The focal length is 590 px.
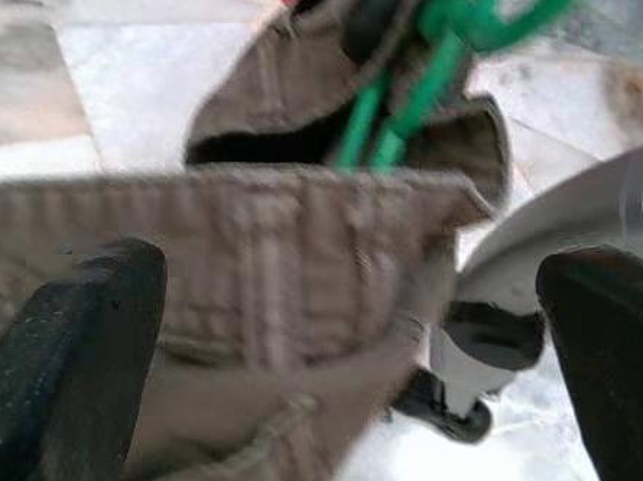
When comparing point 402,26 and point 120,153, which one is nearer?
point 402,26

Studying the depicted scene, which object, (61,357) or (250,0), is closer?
(61,357)

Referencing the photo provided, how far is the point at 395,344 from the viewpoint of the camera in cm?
14.1

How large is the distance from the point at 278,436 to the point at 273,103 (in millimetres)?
128

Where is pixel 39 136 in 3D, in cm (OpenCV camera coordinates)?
(-42.9, -15.8, 87.6)

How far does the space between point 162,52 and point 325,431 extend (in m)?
0.95

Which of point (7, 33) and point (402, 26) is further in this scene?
point (7, 33)

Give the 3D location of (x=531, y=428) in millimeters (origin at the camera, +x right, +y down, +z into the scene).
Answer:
(276, 248, 779)

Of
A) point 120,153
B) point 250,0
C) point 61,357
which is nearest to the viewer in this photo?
point 61,357

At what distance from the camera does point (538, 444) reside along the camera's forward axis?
0.77 meters

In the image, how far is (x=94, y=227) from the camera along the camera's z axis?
0.13 m

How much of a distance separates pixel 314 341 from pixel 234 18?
100.6cm

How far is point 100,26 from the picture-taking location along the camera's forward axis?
38.41 inches

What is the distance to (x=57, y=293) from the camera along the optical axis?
73mm

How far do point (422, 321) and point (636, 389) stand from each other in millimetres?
82

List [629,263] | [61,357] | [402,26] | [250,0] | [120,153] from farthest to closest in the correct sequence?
[250,0]
[120,153]
[402,26]
[629,263]
[61,357]

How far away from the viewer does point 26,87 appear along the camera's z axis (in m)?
0.91

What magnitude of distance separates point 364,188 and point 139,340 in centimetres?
5.5

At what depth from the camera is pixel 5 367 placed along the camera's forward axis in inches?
2.40

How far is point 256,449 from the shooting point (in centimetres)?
13.3

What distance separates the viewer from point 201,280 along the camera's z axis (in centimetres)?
13.1

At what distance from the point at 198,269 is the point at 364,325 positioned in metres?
0.04

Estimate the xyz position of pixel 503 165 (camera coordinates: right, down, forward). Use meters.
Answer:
(0.055, -0.023, 0.179)
